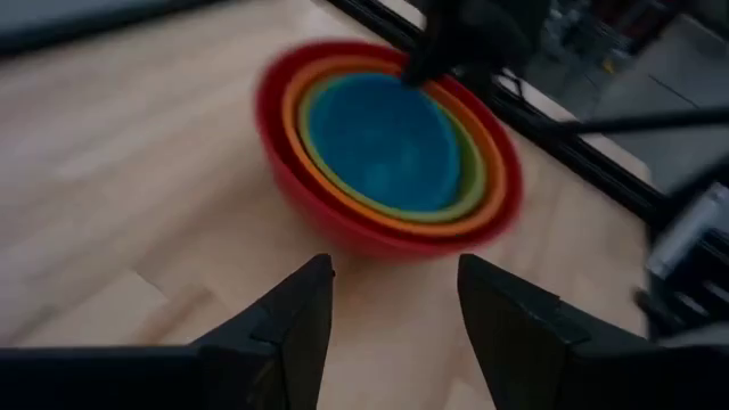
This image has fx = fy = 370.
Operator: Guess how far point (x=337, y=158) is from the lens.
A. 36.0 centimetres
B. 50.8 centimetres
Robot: A. 36.0 centimetres
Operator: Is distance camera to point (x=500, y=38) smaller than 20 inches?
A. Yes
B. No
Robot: A. Yes
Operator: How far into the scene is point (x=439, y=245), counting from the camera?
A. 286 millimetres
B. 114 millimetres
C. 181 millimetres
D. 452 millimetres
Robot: A. 286 millimetres
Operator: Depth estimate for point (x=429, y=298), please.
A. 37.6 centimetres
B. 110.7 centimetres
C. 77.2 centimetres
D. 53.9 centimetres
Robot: A. 37.6 centimetres
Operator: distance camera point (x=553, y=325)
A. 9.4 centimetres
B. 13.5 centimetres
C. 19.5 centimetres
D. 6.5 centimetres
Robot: D. 6.5 centimetres
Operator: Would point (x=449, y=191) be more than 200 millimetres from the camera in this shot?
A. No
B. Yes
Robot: B. Yes
